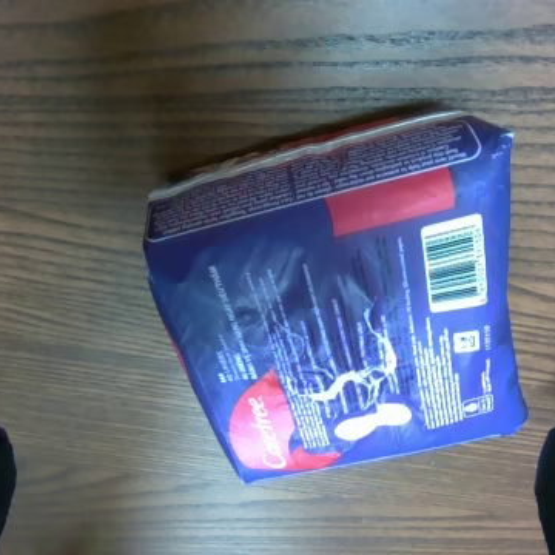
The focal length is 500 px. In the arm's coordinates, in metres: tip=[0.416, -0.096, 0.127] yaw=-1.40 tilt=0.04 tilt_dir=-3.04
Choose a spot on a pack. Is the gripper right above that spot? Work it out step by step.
Pack: at (327, 244)
Going straight down, the gripper lands at: (263, 273)
Gap right in the picture ~ 0.020 m
Gap up in the picture ~ 0.011 m
Picture right, in the arm's axes = (cos(yaw), sin(yaw)) = (cos(-1.40), sin(-1.40)) = (0.170, -0.985)
Picture up, in the arm's axes = (-sin(yaw), cos(yaw)) = (0.985, 0.170)
Move = gap right * picture right + gap up * picture up = 0.020 * (0.170, -0.985) + 0.011 * (0.985, 0.170) = (0.014, -0.018) m
Goal = tip + move = (0.416, -0.096) + (0.014, -0.018) = (0.430, -0.114) m
Distance to move = sqrt(0.014**2 + (-0.018)**2) = 0.023 m
Lined up (within 0.02 m)? 0.023 >= 0.02, so no
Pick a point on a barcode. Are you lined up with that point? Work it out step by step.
Barcode: at (450, 238)
Going straight down, the gripper lands at: (263, 273)
Gap right in the picture ~ 0.058 m
Gap up in the picture ~ 0.013 m
Picture right, in the arm's axes = (cos(yaw), sin(yaw)) = (cos(-1.40), sin(-1.40)) = (0.170, -0.985)
Picture up, in the arm's axes = (-sin(yaw), cos(yaw)) = (0.985, 0.170)
Move = gap right * picture right + gap up * picture up = 0.058 * (0.170, -0.985) + 0.013 * (0.985, 0.170) = (0.023, -0.055) m
Goal = tip + move = (0.416, -0.096) + (0.023, -0.055) = (0.439, -0.151) m
Distance to move = sqrt(0.023**2 + (-0.055)**2) = 0.060 m
Lined up (within 0.02 m)? 0.060 >= 0.02, so no
